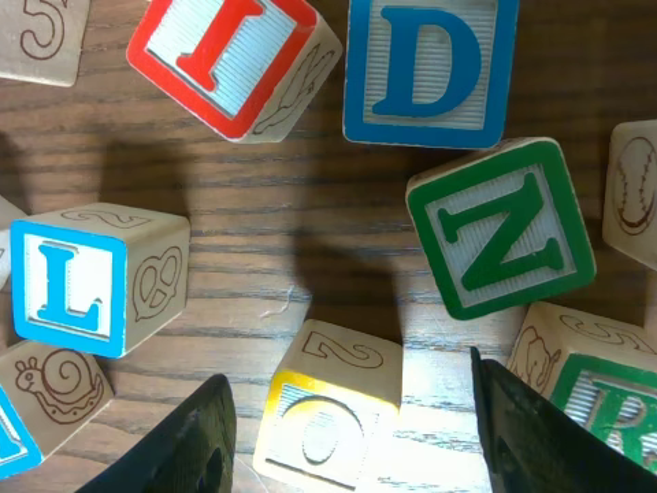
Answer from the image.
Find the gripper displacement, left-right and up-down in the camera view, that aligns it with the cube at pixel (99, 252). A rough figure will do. 6 centimetres to the left, then 3 centimetres up.
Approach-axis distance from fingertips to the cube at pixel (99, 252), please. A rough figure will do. 2 centimetres.
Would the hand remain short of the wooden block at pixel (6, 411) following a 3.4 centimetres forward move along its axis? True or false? False.
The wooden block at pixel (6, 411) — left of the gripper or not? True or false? True.
